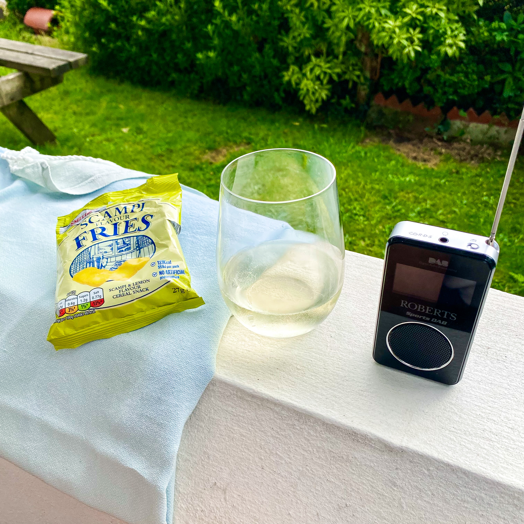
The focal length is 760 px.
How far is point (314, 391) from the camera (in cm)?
50.5
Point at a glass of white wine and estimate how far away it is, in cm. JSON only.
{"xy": [279, 241], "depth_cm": 52.4}
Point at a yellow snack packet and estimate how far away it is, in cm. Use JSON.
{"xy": [121, 263], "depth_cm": 54.0}
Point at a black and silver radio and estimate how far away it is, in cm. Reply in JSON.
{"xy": [431, 298], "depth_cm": 47.3}
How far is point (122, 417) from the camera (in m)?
0.494
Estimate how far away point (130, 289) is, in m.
0.523
